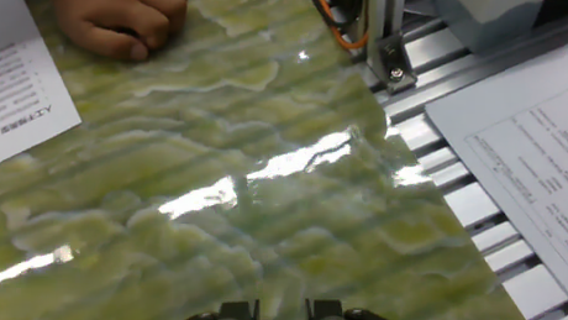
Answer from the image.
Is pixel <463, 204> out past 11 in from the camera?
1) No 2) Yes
2
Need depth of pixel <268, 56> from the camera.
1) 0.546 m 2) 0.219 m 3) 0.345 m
1
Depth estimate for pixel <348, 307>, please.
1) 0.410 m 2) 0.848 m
1
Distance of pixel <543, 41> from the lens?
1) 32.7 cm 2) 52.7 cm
2
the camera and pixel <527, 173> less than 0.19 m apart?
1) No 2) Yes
1
